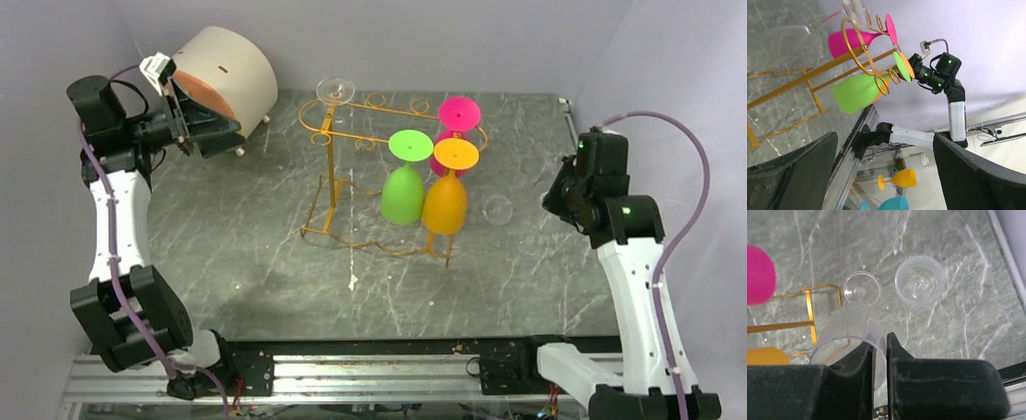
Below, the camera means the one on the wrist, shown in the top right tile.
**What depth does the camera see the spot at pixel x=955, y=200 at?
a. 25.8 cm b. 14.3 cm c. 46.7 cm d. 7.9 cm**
d

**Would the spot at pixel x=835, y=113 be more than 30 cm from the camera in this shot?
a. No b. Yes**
b

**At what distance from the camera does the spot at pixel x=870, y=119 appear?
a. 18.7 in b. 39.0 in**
b

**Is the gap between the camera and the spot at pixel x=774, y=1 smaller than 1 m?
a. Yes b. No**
a

